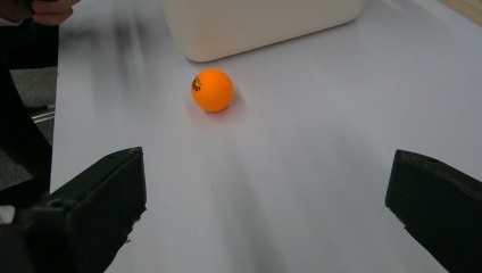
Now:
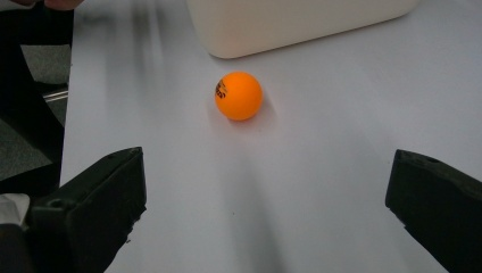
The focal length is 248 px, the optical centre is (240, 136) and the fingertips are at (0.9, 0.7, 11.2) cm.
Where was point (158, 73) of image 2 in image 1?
[140, 77]
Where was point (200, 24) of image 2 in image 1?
[176, 30]
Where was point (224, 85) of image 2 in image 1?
[199, 80]
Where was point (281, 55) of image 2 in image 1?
[249, 56]
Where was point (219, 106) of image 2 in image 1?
[196, 99]
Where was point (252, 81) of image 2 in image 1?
[224, 76]
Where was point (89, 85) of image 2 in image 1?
[76, 91]
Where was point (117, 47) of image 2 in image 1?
[101, 57]
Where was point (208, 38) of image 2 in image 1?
[184, 42]
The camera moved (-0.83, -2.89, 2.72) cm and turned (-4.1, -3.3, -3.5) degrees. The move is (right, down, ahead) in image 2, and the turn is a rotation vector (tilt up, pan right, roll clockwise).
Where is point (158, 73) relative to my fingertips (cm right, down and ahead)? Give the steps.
Same point in image 1: (140, 77)
Lens distortion: small
Without the rotation = (140, 77) rotated by (4.1, 3.3, 3.5) degrees = (159, 54)
Disparity in y = 54 - 73 = -19 px
Pixels from centre = 54 - 136 = -82 px
Depth = (focal length · move down - pixels from centre · move ahead) / disparity = (248 · (-2.89) - (-82) · 2.72) / (-19) = (-716.72 - (-223.04)) / (-19) = -493.68 / (-19) = 26.0 cm
Right of the camera = (x - centre x) · depth / focal length = (158 - 240) · 26.0 / 248 = -8.6 cm
Down from the camera = (y - centre y) · depth / focal length = (73 - 136) · 26.0 / 248 = -6.6 cm
Offset = (right, down, depth) - fingertips = (-8.6, -6.6, 26.0) - (0.9, 0.7, 11.2) = (-9.5, -7.3, 14.8) cm
Between the fingers? no
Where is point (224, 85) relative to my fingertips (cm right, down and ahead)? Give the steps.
Same point in image 1: (199, 80)
Lens distortion: small
Without the rotation = (199, 80) rotated by (4.1, 3.3, 3.5) degrees = (217, 60)
Disparity in y = 60 - 85 = -25 px
Pixels from centre = 60 - 136 = -76 px
Depth = (focal length · move down - pixels from centre · move ahead) / disparity = (248 · (-2.89) - (-76) · 2.72) / (-25) = (-716.72 - (-206.72)) / (-25) = -510 / (-25) = 20.4 cm
Right of the camera = (x - centre x) · depth / focal length = (224 - 240) · 20.4 / 248 = -1.3 cm
Down from the camera = (y - centre y) · depth / focal length = (85 - 136) · 20.4 / 248 = -4.2 cm
Offset = (right, down, depth) - fingertips = (-1.3, -4.2, 20.4) - (0.9, 0.7, 11.2) = (-2.2, -4.9, 9.2) cm
Between the fingers? no
